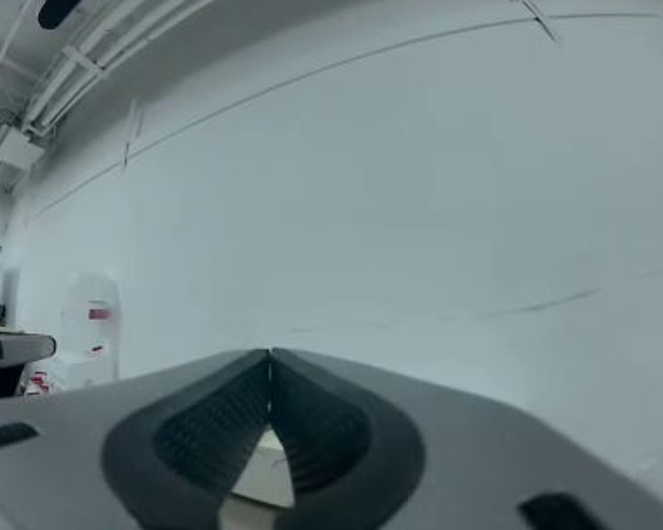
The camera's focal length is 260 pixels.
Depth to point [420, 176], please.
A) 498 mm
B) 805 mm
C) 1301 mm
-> B
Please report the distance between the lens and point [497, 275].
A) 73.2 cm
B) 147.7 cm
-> A
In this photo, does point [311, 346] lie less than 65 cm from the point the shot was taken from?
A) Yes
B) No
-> B
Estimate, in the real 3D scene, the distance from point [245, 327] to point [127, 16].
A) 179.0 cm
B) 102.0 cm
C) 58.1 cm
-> A
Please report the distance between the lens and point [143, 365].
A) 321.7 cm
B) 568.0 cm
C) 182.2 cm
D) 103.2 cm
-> D
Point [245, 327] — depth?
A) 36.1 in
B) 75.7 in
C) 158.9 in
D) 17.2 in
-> A
